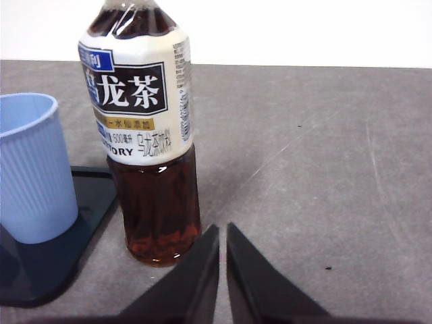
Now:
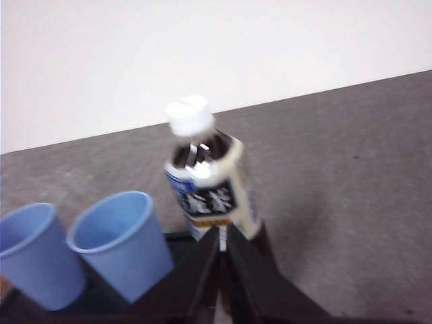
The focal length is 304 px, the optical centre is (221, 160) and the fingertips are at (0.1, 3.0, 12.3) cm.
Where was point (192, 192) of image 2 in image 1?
[109, 71]
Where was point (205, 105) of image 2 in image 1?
out of view
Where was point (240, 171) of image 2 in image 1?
[179, 62]
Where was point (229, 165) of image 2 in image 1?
[167, 48]
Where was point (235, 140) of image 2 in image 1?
[179, 27]
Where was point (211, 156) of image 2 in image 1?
[145, 28]
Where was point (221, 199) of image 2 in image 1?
[146, 90]
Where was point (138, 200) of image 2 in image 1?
[42, 102]
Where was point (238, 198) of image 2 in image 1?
[169, 96]
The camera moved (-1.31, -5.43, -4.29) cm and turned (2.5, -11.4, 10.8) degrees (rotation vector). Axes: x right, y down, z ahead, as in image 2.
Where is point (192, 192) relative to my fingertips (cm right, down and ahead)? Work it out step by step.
Same point in image 1: (109, 71)
Lens distortion: small
Corrected for the turn = (109, 71) rotated by (-2.5, 11.4, -10.8) degrees = (162, 105)
Parallax in y = 105 − 192 = -87 px
Pixels from centre = 105 − 160 = -55 px
Depth = (focal length × move down − pixels from centre × move ahead) / parallax = (304 × (-5.43) − (-55) × (-4.29)) / (-87) = (-1650.72 − 235.95) / (-87) = -1886.67 / (-87) = 21.7 cm
Right of the camera = (x − centre x) × depth / focal length = (192 − 221) × 21.7 / 304 = -2.1 cm
Down from the camera = (y − centre y) × depth / focal length = (192 − 160) × 21.7 / 304 = 2.3 cm
From the fingertips = (right, down, depth) − fingertips = (-2.1, 2.3, 21.7) − (0.1, 3.0, 12.3) = (-2.2, -0.7, 9.4) cm
If I closed now, would that point be between the fingertips? no
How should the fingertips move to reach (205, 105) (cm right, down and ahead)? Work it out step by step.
Same point in image 1: out of view, so can't triangulate
Depth ≈ 21.5 cm
Right of the camera = (x − centre x) × depth / focal length = (205 − 221) × 21.5 / 304 = -1.1 cm
Down from the camera = (y − centre y) × depth / focal length = (105 − 160) × 21.5 / 304 = -3.9 cm
From the fingertips = (right, down, depth) − fingertips = (-1.1, -3.9, 21.5) − (0.1, 3.0, 12.3) = (-1.2, -6.9, 9.2) cm
If I closed now, would that point be between the fingertips? no
